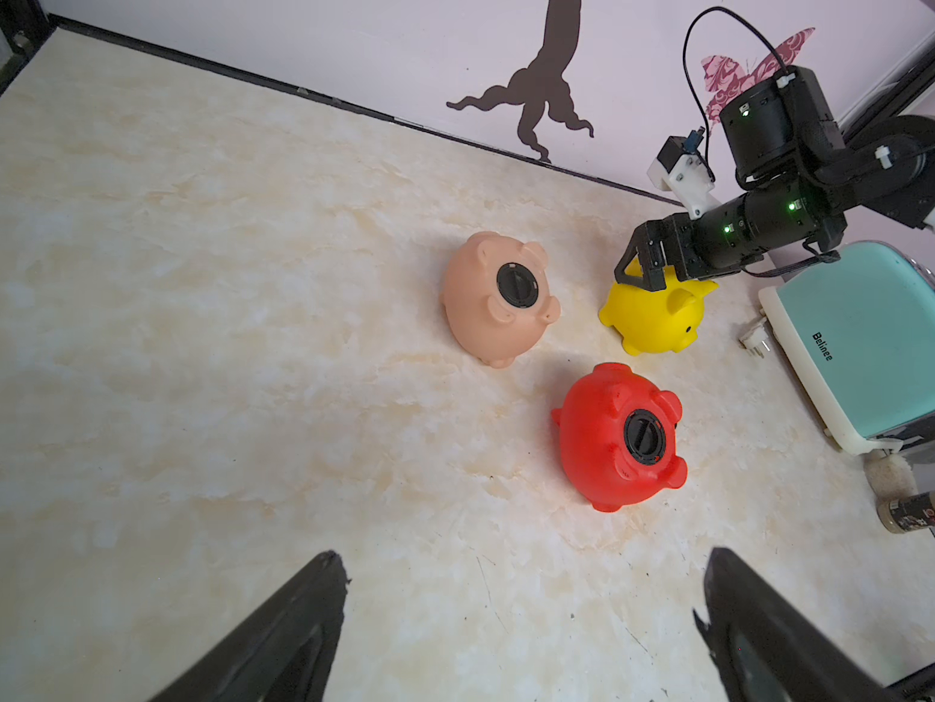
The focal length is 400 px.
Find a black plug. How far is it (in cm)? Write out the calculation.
Position in the image: (517, 285)
Edge pixels: (517, 263), (517, 307)
Span in the image = 307 - 263 = 44 px
Actual span ≈ 4.1 cm
Distance from the camera = focal length * actual span / span in the image = 400 * 4.1 / 44 = 37.3 cm
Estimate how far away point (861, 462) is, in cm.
58.3
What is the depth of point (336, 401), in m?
0.35
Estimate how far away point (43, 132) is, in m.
0.37
